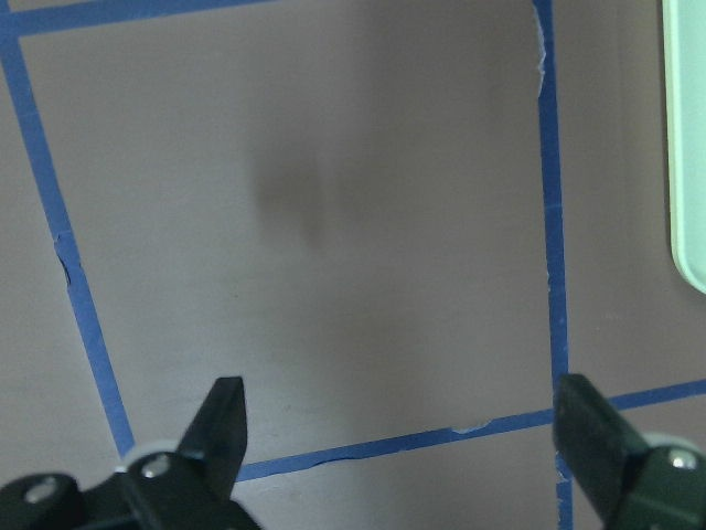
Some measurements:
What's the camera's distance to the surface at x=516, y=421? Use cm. Estimated at 29.4 centimeters.
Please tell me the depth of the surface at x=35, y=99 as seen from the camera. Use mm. 230 millimeters or so.
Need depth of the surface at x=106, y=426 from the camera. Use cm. That's 27.1 centimeters.
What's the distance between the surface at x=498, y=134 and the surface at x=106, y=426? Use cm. approx 25.1 centimeters
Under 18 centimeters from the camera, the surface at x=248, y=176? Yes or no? no
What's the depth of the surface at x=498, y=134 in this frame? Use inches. Somewhere near 10.0 inches.
